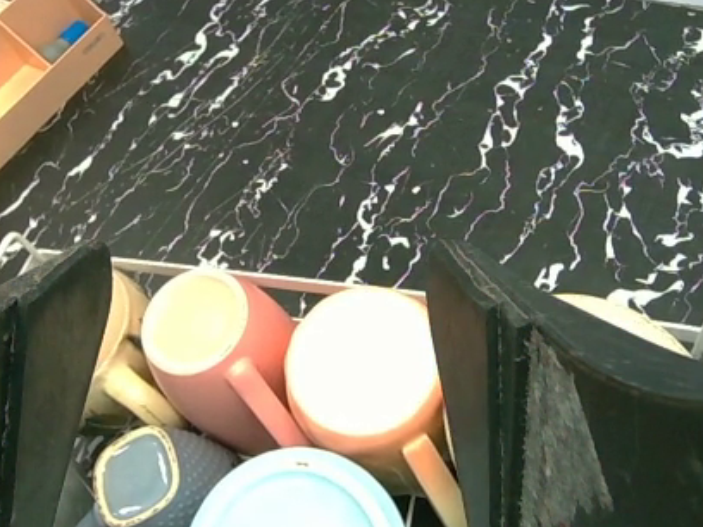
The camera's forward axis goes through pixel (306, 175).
Estimate where the mug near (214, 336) is relative to the camera in 3D, returning x, y, z in centimeters with axes x right, y down, z forward. -> (-4.5, 7.9, 33.2)
